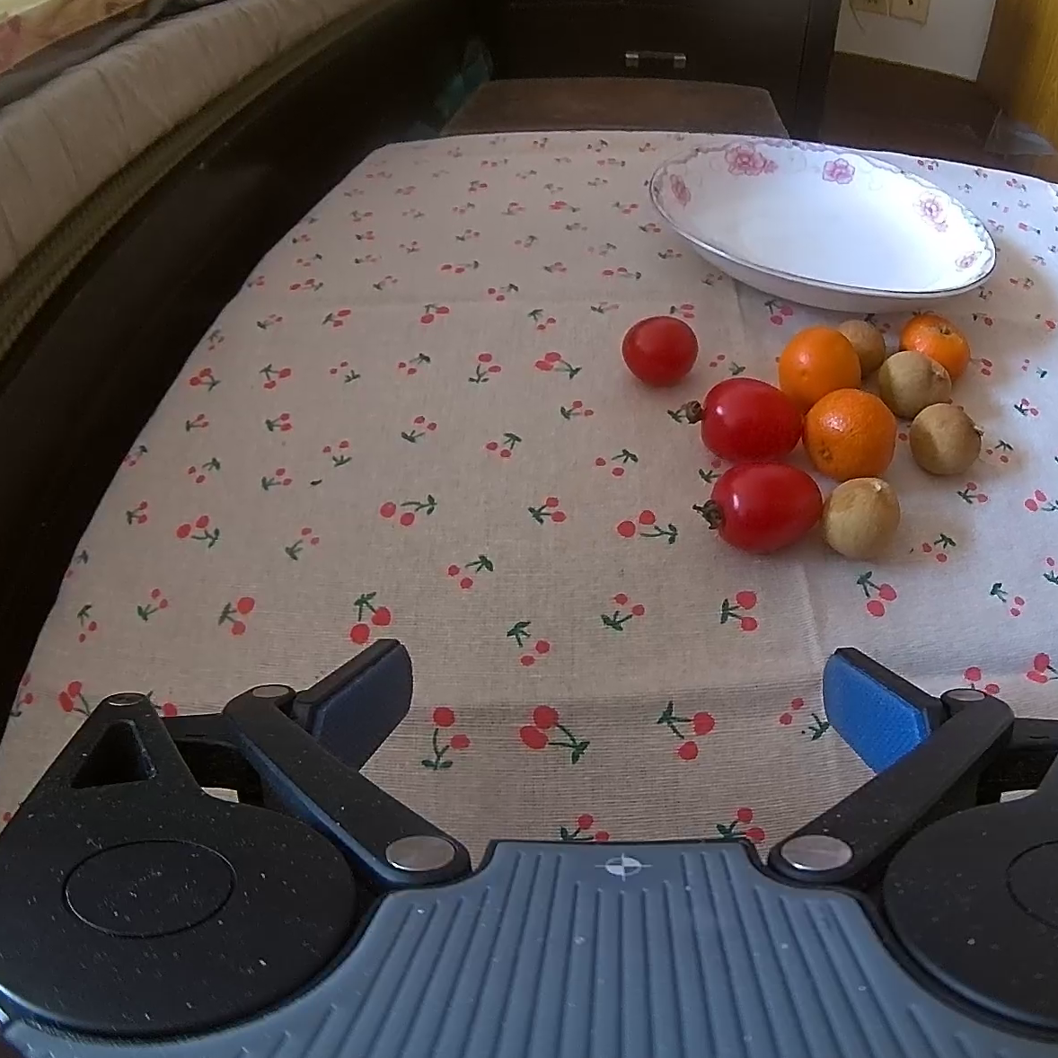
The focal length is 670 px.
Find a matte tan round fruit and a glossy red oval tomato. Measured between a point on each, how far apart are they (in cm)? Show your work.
Matte tan round fruit: pixel (860, 514), depth ≈ 19.9 cm
Glossy red oval tomato: pixel (761, 506), depth ≈ 20.0 cm
Gap across the image ≈ 3.2 cm
Depth gap = 20.0 - 19.9 = 0.1 cm
Total distance = sqrt(gap across the image^2 + depth gap^2) = sqrt(3.2^2 + 0.1^2) = 3.2 cm
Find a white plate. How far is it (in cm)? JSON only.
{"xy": [826, 226], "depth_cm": 34.8}
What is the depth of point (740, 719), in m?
0.179
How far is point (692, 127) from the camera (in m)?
0.462
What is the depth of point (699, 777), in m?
0.168
